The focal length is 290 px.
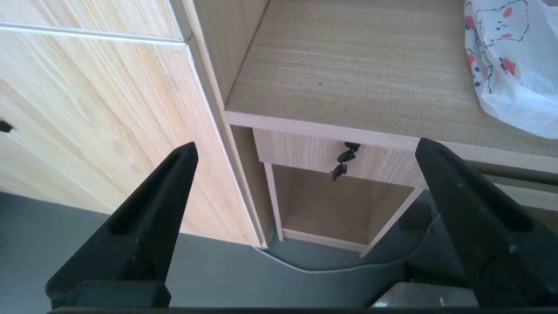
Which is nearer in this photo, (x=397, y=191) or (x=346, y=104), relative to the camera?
(x=346, y=104)

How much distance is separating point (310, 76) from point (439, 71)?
17.4cm

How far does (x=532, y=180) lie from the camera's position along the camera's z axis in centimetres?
39.0

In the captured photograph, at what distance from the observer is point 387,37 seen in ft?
1.39

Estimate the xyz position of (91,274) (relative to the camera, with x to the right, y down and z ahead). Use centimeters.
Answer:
(-4.6, 2.8, 7.1)

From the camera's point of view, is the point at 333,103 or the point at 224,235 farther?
the point at 224,235

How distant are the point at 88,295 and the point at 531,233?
0.11 m

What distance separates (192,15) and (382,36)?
0.29 meters

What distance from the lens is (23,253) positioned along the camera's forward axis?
1.01 meters

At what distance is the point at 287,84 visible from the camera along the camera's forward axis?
38.1 cm

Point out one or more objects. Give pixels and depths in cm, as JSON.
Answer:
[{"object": "key", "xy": [343, 157], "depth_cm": 38.5}]

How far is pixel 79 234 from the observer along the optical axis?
103.6 cm

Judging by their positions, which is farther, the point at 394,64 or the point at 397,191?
the point at 397,191

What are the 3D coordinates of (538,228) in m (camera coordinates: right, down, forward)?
(0.072, 0.018, 0.079)

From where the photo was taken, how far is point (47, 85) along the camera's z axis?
1.189 ft

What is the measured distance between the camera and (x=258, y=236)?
793 millimetres

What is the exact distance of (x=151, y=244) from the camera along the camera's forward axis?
0.09 m

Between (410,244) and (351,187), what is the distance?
278 millimetres
